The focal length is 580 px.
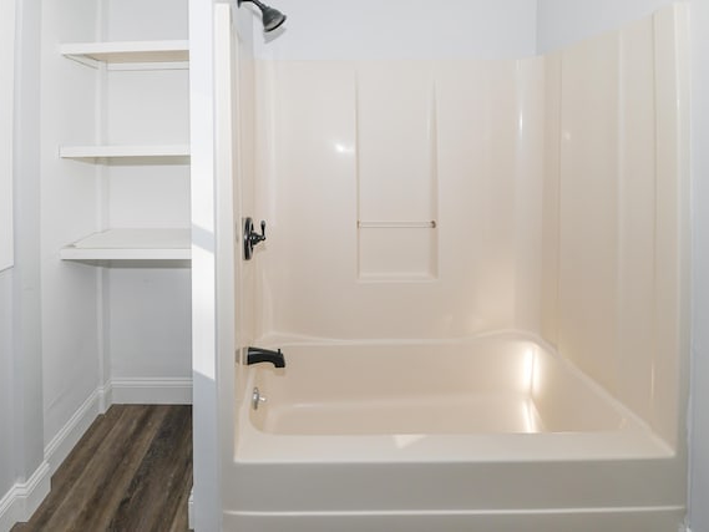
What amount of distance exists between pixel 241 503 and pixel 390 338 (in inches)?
49.2

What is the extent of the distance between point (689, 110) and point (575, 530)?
3.90ft

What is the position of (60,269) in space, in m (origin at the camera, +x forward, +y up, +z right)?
(2.38, -0.02, -1.21)

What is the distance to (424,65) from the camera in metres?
2.65

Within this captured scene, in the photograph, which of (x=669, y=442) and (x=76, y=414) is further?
(x=76, y=414)

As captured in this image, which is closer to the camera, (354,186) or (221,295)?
(221,295)

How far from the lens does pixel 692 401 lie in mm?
1631

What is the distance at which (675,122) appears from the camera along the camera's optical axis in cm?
162

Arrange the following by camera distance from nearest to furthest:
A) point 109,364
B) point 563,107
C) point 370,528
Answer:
point 370,528 → point 563,107 → point 109,364

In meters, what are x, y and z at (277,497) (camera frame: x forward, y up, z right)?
(1.62, -0.64, -0.21)

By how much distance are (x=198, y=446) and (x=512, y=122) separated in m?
1.94

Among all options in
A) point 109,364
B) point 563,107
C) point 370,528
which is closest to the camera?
point 370,528

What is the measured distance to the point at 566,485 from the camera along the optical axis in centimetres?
163

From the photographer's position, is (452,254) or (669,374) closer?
(669,374)

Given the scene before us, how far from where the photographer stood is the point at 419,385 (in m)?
2.61

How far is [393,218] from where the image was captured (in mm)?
2713

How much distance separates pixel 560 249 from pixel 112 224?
2095 millimetres

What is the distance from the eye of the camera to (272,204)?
8.74ft

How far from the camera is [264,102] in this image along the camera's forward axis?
2.62 metres

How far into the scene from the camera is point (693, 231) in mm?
1613

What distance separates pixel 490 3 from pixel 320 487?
224 centimetres

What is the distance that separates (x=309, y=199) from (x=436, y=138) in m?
0.64

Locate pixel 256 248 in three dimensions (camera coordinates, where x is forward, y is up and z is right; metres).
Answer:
(2.61, 0.08, -0.44)
